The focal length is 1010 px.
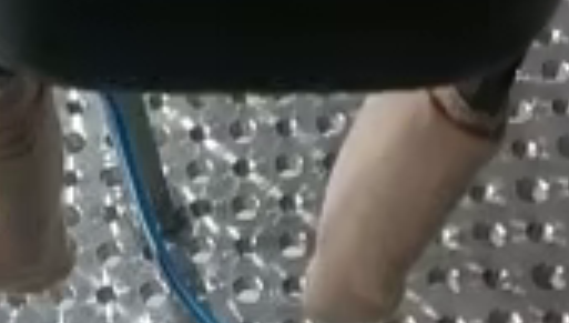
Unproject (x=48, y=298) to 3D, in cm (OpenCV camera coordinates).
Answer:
(-7.2, 4.2, 30.2)

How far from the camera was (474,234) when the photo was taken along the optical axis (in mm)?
309

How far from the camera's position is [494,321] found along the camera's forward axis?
29.6 centimetres

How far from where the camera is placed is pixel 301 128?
1.083 feet

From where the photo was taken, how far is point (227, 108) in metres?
0.34

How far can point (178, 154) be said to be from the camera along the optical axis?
1.072ft

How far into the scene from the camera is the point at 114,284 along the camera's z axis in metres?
0.30

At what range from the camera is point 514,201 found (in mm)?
312

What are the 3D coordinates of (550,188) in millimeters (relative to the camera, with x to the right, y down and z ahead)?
(78, 8, 314)

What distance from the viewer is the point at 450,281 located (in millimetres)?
302

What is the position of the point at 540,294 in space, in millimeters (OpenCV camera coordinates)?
(71, 38, 297)

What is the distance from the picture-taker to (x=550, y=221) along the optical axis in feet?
1.01
